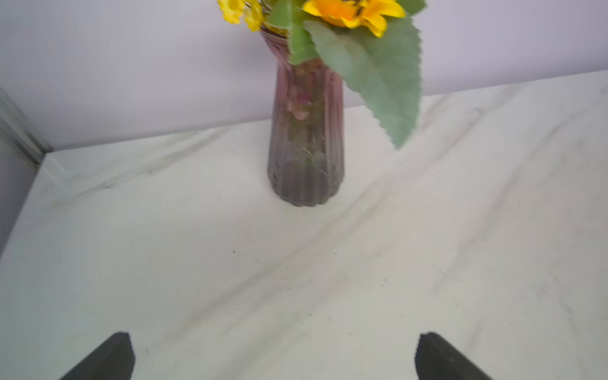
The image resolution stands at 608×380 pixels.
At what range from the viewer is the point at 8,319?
296 millimetres

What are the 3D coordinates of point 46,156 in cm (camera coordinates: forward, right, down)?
(43.4, -42.1, -5.1)

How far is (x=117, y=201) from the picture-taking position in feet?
1.270

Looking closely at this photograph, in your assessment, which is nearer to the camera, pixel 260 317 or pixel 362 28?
pixel 362 28

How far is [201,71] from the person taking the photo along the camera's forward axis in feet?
1.425

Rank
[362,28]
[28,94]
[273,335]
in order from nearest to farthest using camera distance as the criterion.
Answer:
[362,28], [273,335], [28,94]

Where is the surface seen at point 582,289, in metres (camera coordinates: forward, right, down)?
(0.336, 0.293, 0.099)

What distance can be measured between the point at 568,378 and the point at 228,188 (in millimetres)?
400

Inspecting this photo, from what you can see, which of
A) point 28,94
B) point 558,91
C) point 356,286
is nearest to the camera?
point 356,286

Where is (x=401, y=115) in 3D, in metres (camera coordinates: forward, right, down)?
(0.170, 0.055, -0.040)

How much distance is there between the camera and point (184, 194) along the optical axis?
397 mm

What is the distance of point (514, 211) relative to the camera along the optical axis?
39.2 centimetres

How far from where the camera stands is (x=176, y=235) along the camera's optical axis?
361mm

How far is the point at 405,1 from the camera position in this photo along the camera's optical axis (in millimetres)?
197

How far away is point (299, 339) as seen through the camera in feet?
0.973

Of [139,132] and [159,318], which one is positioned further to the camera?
[139,132]

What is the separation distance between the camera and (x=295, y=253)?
1.151 ft

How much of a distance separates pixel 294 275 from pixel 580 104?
0.547m

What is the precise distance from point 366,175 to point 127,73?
15.01 inches

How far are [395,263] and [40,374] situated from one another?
0.388 metres

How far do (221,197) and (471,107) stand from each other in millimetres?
433

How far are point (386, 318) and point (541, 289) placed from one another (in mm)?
172

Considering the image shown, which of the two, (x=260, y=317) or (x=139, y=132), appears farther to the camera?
(x=139, y=132)
